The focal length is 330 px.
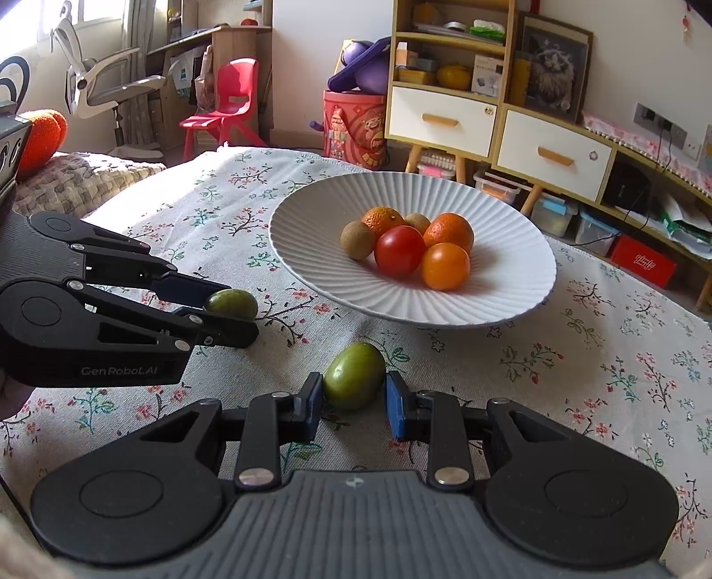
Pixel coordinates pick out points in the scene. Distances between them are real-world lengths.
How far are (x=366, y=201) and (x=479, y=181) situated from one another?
0.927 m

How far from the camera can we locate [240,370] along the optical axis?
6.91 inches

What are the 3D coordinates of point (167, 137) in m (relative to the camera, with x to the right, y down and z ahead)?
(-1.130, -1.004, 1.599)

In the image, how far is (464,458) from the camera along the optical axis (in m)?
0.062

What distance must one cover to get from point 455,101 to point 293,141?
0.935 m

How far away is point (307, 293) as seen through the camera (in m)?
0.221

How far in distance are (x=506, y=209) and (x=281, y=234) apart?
0.639 feet

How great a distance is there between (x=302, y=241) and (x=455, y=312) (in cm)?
11.3

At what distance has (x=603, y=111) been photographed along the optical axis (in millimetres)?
792

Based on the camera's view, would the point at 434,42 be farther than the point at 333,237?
Yes

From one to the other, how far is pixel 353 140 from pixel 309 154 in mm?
827

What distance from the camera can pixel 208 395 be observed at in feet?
0.530

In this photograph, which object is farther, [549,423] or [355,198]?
[355,198]

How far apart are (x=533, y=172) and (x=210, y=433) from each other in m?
1.107

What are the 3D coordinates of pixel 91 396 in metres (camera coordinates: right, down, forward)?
(-0.158, 0.056, 0.147)

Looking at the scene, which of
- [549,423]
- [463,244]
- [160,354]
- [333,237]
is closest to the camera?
[549,423]

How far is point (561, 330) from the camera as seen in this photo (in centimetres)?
21.4

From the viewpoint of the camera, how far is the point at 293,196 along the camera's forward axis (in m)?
0.254

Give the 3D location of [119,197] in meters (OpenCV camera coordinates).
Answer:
(-0.303, -0.136, 0.334)

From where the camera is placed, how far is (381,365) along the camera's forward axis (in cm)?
14.3

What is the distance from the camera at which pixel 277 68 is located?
1.344 metres

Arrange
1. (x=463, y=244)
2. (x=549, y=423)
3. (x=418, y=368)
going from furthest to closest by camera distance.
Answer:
(x=463, y=244) > (x=418, y=368) > (x=549, y=423)
